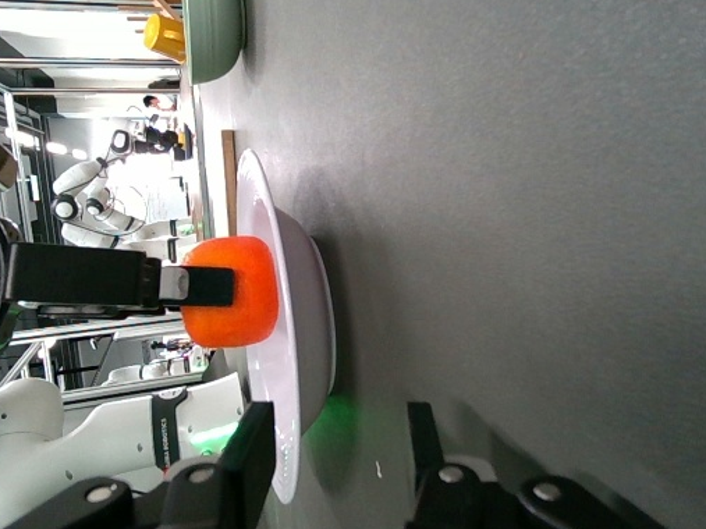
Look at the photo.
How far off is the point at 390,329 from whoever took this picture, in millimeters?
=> 222 millimeters
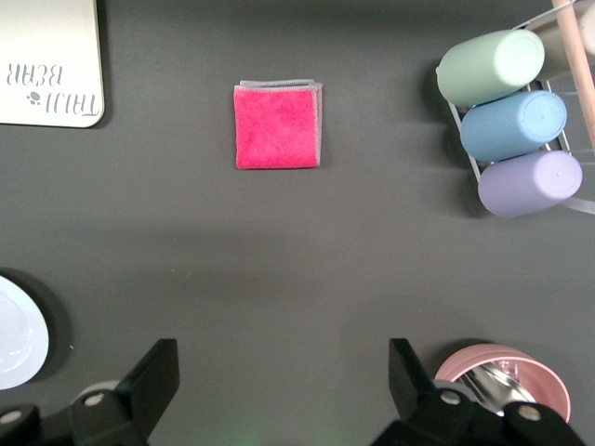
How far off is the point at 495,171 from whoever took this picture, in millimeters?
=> 447 millimeters
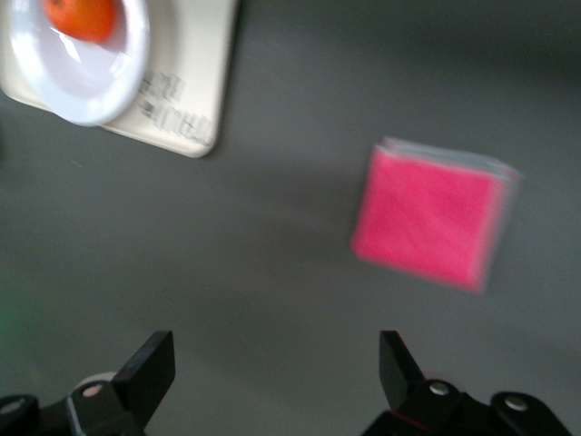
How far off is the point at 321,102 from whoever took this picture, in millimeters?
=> 367 millimeters
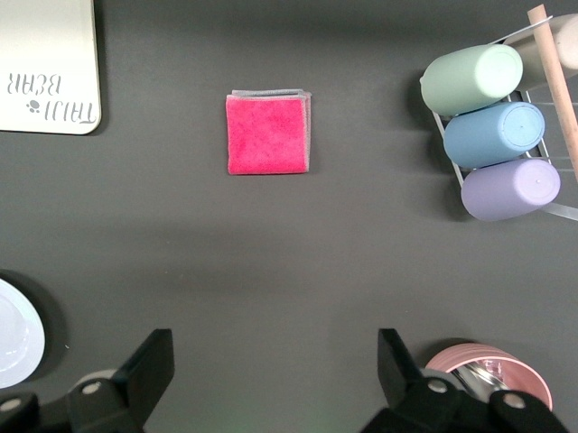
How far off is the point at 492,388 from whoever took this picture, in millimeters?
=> 535 millimeters
